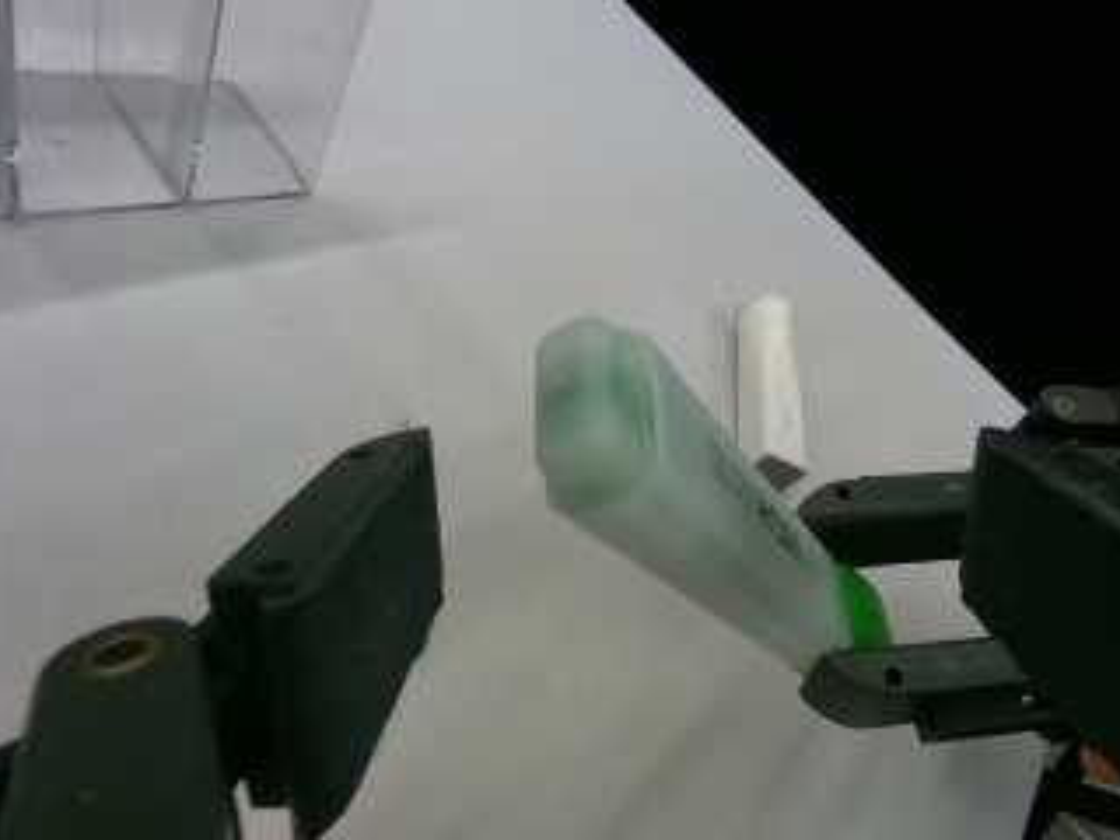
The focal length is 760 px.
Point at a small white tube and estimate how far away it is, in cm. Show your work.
Location: (771, 397)
Edge pixels: (738, 395), (801, 389)
Span in the image = √((801 − 738)² + (395 − 389)²) = 63 px
True span ≈ 2.4 cm
Depth = focal length × true span / span in the image = 760 × 2.4 / 63 = 29.0 cm
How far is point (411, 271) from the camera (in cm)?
25.7
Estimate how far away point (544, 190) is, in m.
0.329
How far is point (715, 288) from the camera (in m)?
0.355
